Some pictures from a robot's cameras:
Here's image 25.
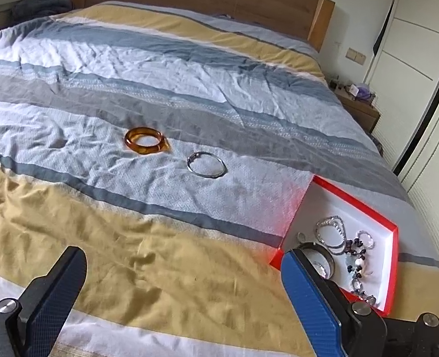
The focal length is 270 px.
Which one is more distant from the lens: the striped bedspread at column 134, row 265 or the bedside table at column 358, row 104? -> the bedside table
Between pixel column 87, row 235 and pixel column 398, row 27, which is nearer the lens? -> pixel column 87, row 235
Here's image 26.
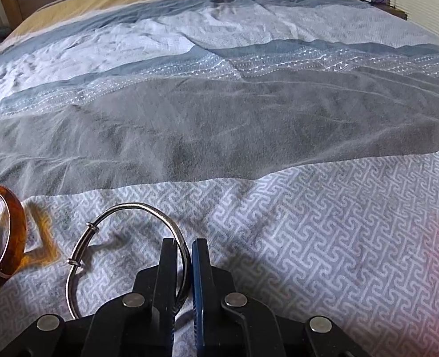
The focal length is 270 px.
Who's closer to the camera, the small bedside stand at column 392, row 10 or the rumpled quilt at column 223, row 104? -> the rumpled quilt
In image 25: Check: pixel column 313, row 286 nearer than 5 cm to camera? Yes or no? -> no
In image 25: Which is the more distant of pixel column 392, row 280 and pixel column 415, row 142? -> pixel column 415, row 142
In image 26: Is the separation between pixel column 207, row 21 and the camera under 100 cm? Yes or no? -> yes
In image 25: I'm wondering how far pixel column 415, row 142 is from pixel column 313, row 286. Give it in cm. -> 173.2 cm
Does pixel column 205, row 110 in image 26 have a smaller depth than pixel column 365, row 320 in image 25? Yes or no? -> no
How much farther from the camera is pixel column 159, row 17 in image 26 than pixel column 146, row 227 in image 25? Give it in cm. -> 20.9 cm
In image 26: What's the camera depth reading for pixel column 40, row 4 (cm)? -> 114.3 cm
